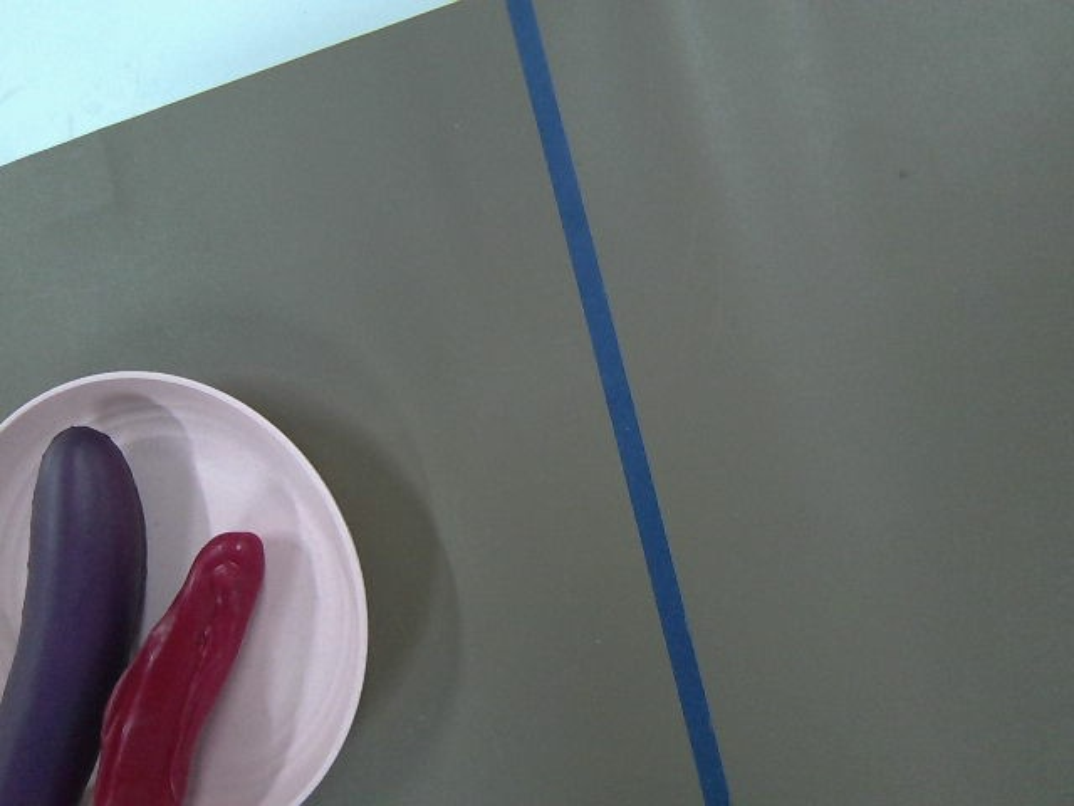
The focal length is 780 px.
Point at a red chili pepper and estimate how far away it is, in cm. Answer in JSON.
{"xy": [177, 689], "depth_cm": 30.9}
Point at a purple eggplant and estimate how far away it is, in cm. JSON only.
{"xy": [69, 622], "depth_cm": 30.7}
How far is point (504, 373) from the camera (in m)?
0.315
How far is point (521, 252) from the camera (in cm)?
31.2
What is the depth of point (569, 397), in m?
0.310
